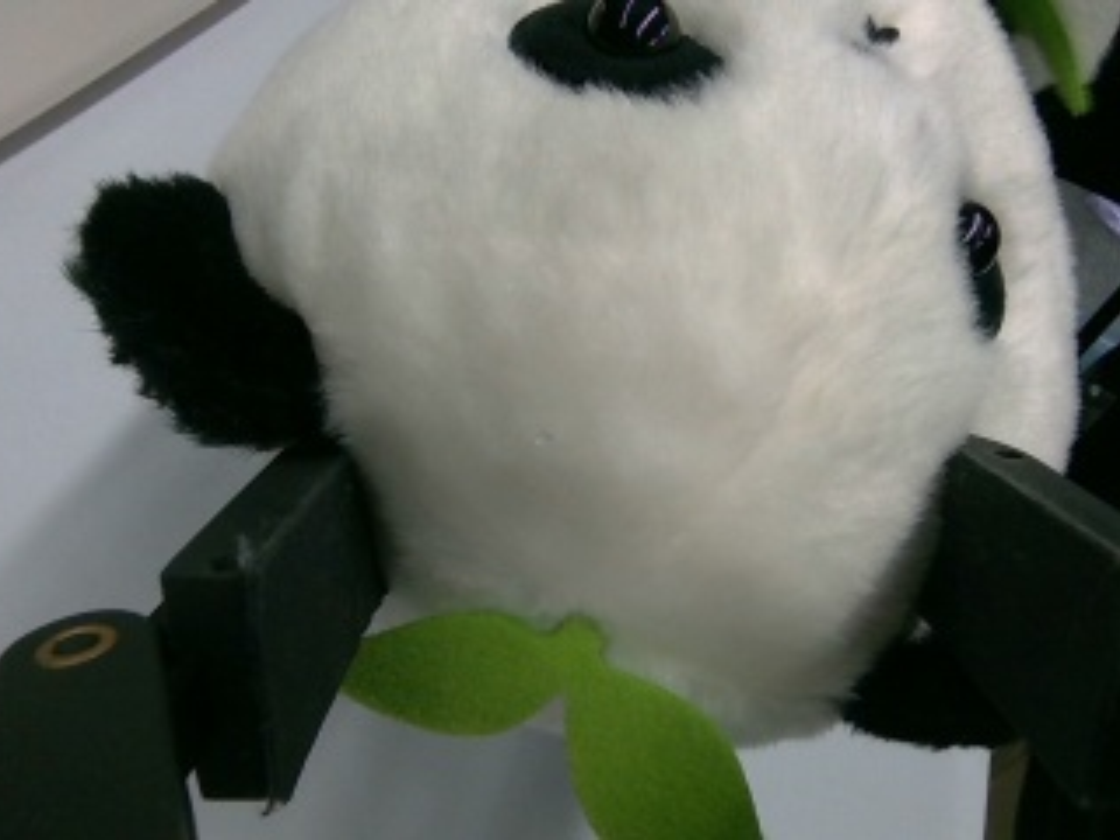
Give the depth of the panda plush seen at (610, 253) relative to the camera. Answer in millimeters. 71
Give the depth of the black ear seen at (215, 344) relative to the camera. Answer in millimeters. 76
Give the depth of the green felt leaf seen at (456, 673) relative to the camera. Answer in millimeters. 84
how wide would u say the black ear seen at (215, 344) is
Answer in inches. 0.6
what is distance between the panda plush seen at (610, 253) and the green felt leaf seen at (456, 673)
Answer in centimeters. 4.8
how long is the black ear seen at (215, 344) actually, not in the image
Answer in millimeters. 31
